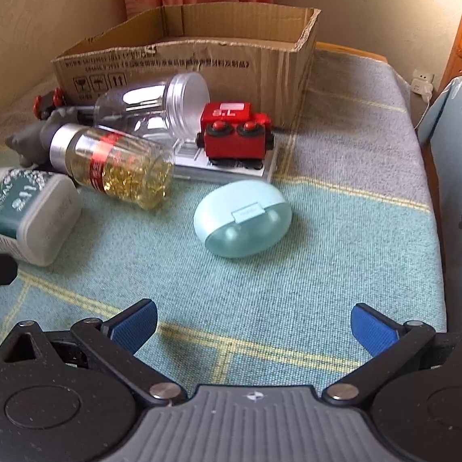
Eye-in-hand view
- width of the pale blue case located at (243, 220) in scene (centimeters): 6
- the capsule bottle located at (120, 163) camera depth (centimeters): 17
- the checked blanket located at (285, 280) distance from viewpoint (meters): 0.17
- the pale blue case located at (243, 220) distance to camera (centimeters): 17
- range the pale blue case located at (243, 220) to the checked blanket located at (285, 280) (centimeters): 4
